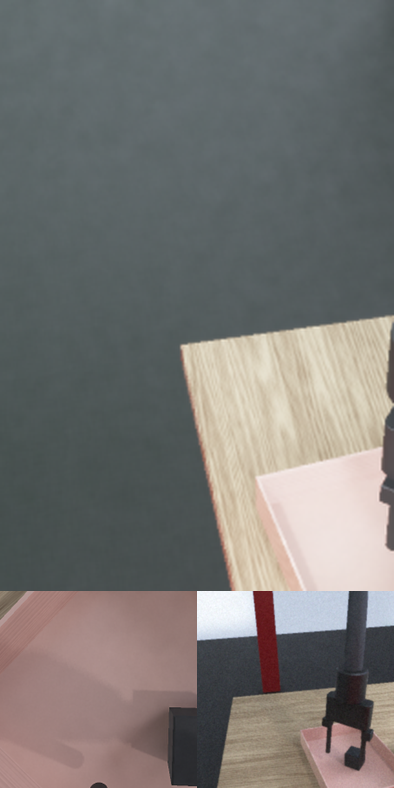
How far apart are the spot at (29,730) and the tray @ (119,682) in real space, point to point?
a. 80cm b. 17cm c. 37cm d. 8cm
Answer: d
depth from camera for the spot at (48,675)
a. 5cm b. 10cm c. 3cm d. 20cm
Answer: d
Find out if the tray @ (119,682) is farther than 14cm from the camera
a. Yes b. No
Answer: a
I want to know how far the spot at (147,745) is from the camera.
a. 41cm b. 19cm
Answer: b
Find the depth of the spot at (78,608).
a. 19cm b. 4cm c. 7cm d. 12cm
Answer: a
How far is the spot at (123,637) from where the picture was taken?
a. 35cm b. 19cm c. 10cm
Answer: b
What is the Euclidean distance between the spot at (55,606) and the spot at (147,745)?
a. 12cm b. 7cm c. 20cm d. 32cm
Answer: a
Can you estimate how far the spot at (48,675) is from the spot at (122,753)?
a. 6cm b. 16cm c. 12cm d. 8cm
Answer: d
